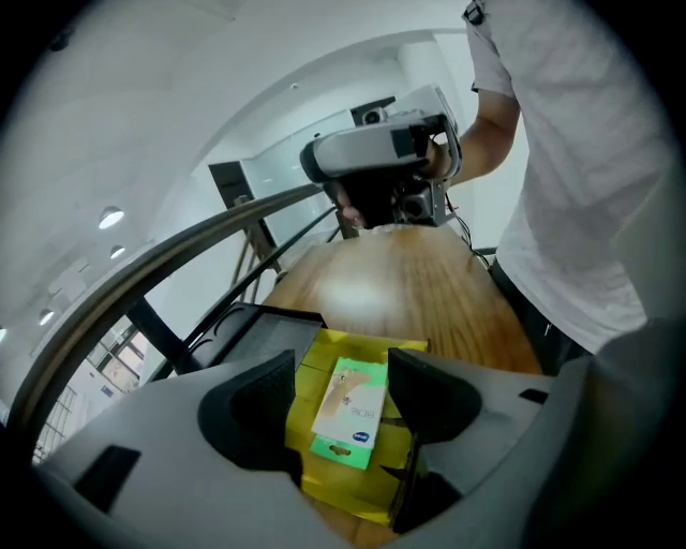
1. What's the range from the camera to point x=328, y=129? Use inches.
136.6in
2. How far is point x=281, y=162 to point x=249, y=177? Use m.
1.154m
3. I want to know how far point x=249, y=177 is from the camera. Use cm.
432.9cm
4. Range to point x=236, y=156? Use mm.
3740mm
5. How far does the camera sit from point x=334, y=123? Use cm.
334.1cm
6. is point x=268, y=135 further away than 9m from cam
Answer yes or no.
no
